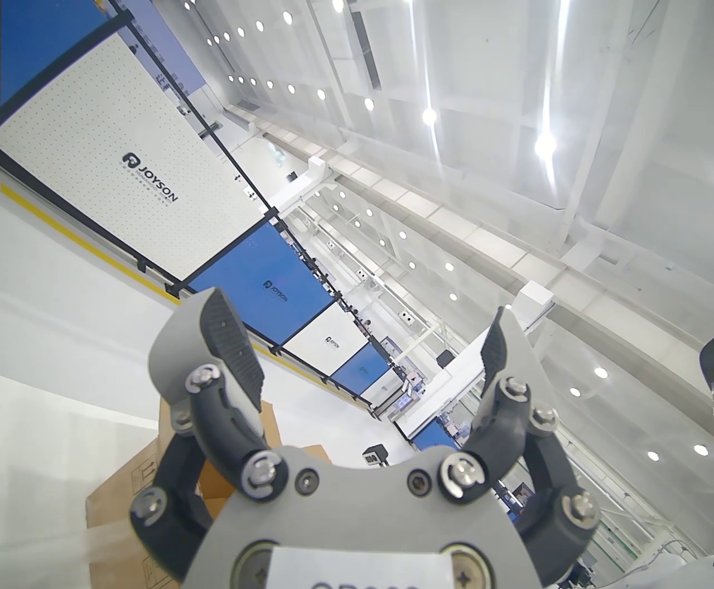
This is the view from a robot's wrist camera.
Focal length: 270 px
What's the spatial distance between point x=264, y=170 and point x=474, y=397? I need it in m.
14.52 m.
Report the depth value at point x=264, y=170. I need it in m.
13.97 m.
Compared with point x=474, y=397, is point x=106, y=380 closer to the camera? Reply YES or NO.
YES.
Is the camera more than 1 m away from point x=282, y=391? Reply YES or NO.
YES.
